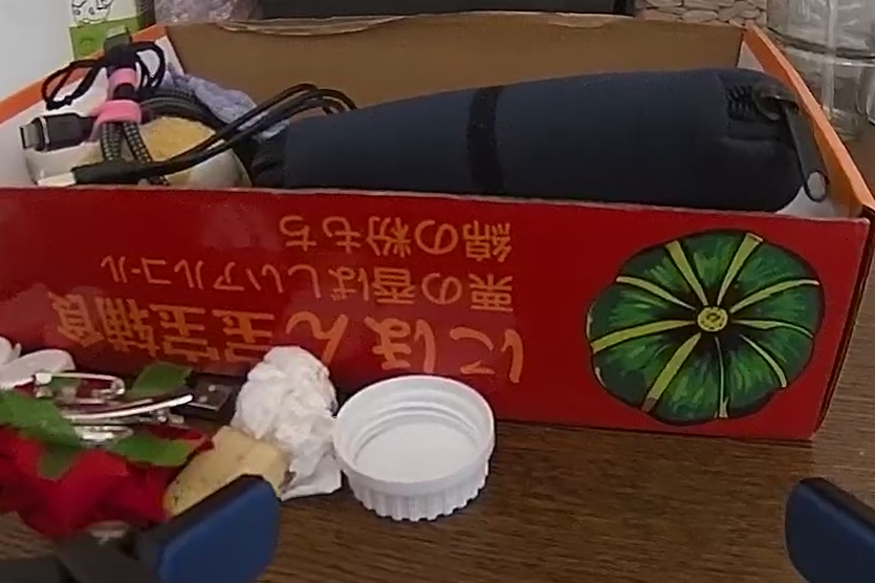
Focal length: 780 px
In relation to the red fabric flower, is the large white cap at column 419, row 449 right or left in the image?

Right.

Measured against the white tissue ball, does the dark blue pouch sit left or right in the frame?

Right.

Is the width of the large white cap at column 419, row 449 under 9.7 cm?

Yes.

